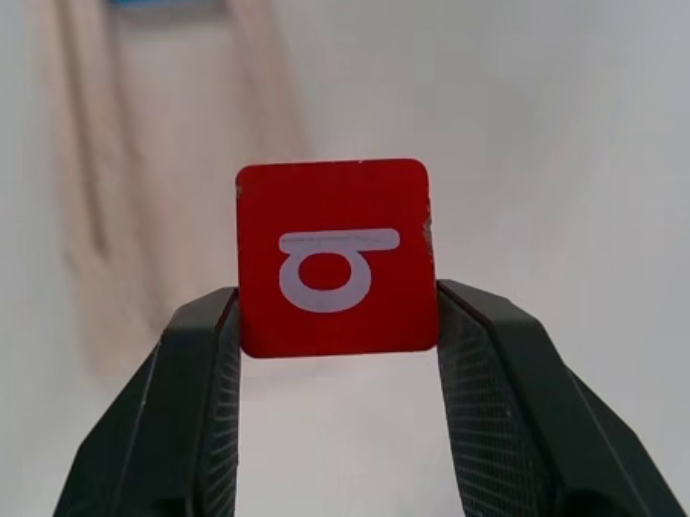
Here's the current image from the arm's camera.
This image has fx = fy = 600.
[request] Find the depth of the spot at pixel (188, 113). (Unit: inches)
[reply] 6.6 in
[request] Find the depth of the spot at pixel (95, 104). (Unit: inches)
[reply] 6.6 in
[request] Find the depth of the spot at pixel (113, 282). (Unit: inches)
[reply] 6.3 in
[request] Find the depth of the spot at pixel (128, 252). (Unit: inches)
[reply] 6.4 in
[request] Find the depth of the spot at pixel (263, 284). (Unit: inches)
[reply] 3.8 in
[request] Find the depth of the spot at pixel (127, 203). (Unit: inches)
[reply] 6.5 in
